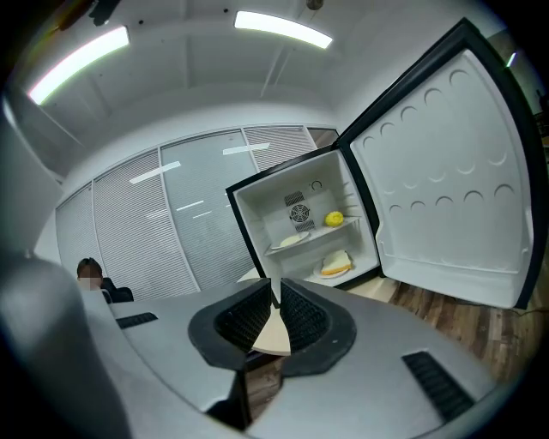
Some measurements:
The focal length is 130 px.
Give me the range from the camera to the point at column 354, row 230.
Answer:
467 mm
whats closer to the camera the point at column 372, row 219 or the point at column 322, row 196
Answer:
the point at column 372, row 219
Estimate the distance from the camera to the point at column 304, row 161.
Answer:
383 mm
